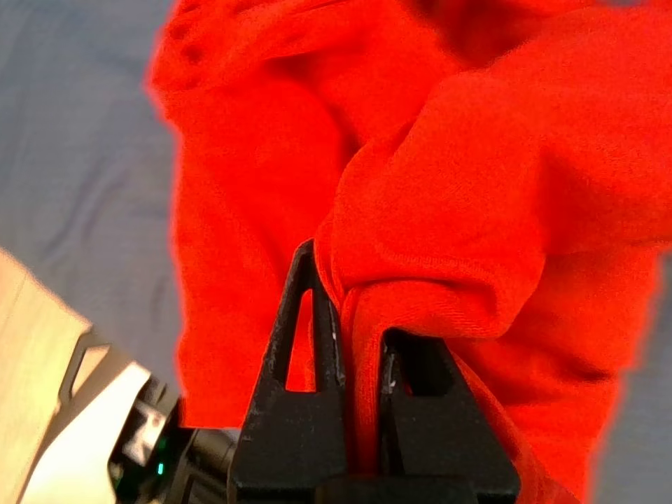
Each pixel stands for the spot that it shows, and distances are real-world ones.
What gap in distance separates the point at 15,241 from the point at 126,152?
11.0cm

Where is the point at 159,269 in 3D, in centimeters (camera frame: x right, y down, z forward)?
(-9.5, 0.9, 23.4)

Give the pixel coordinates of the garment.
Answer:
[486,174]

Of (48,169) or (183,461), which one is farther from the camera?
(183,461)

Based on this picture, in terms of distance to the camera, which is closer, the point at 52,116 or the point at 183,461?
the point at 52,116

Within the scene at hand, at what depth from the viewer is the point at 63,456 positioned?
0.697 m

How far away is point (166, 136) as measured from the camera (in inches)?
8.38

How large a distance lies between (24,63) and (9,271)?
1.027m

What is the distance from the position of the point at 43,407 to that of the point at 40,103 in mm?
1090

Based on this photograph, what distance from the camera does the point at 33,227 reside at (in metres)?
0.252

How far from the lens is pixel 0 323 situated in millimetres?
1042

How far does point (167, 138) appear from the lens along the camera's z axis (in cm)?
21.3

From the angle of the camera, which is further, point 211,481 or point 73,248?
point 211,481

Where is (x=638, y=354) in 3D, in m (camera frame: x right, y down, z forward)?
(0.136, 0.046, 0.211)

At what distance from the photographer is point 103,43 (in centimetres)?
21.3

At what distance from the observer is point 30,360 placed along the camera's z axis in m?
1.037

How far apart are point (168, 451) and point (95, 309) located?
1.780 feet

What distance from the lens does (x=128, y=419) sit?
0.688 meters
